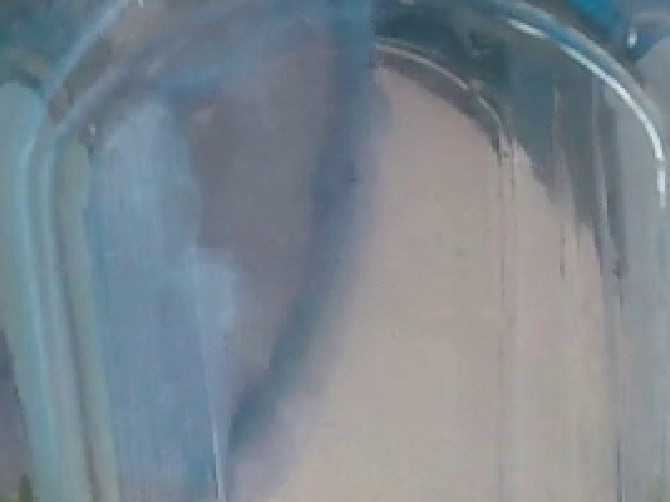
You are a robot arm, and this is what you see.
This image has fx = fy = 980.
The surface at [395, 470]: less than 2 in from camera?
No.
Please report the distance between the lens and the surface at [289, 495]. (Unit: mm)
68 mm, roughly.
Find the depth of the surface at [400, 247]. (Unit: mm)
Roughly 69 mm.
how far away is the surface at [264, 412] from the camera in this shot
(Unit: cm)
Estimated at 6.9 cm.
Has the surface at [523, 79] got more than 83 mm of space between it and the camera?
No.
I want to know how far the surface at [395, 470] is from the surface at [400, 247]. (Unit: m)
Roughly 0.015 m in a straight line.
